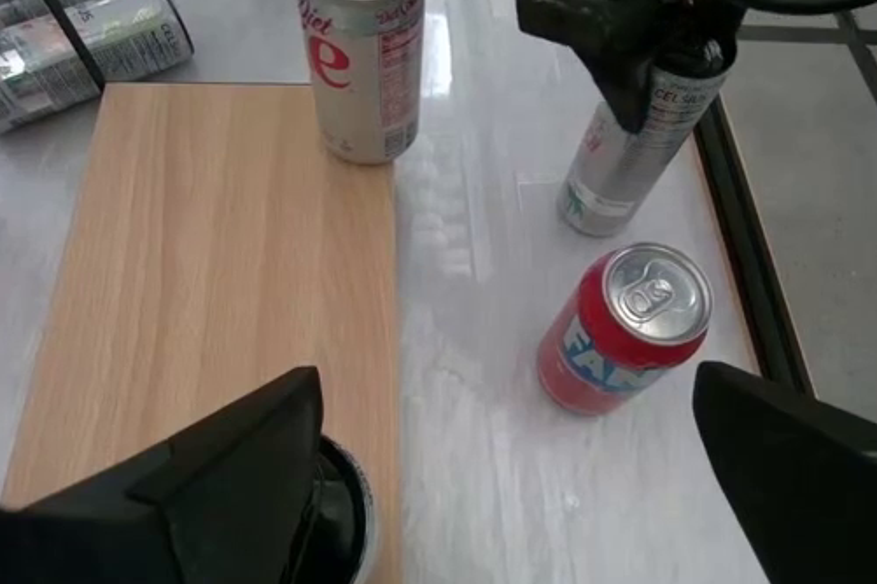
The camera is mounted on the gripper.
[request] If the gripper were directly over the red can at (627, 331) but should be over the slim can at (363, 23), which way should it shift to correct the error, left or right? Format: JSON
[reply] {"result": "left"}
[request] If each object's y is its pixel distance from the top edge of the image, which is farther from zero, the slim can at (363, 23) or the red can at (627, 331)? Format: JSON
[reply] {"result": "the red can"}
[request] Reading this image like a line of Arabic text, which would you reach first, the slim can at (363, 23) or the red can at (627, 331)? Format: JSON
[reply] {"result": "the red can"}
